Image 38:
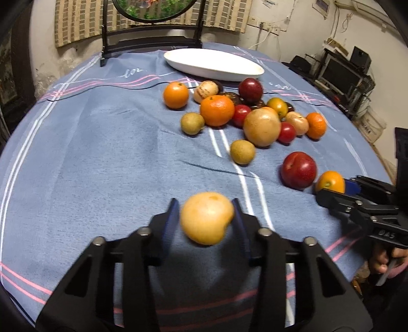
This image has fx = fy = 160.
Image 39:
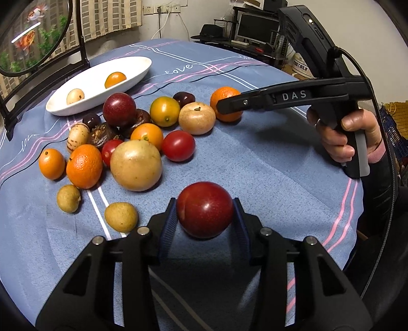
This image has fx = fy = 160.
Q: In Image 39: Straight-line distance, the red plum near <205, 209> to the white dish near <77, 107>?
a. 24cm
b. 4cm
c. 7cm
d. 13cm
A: a
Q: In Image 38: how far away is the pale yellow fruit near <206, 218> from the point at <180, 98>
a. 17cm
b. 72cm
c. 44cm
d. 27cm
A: a
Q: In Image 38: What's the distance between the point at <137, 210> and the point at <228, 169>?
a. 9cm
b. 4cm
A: a
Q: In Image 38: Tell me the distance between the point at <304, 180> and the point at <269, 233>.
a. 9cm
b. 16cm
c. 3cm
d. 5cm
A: a
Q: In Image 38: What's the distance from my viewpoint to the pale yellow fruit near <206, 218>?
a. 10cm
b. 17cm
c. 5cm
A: a
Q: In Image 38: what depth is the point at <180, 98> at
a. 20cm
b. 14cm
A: a
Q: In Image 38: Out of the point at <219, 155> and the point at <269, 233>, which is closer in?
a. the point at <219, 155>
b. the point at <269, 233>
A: b
